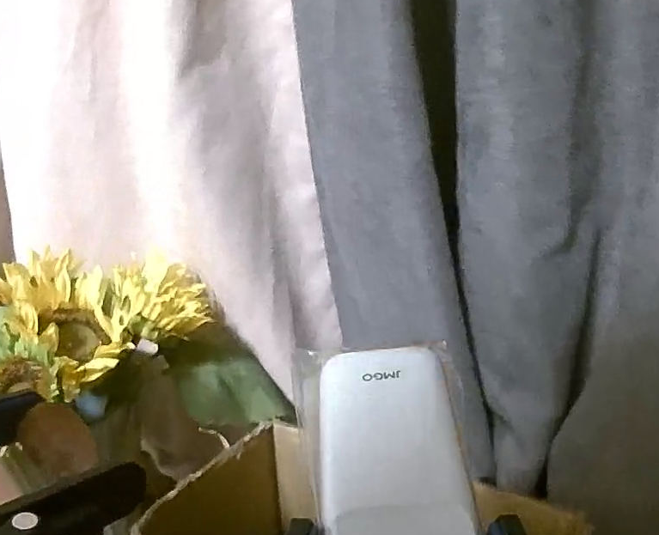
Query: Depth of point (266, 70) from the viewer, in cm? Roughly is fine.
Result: 43 cm
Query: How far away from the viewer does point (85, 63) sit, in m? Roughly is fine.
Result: 0.45 m
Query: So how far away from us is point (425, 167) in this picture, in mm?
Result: 304 mm
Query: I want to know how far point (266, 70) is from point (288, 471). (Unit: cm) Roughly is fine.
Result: 33 cm
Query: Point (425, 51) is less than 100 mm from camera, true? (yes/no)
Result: No
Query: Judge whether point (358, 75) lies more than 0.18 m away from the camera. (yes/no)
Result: Yes
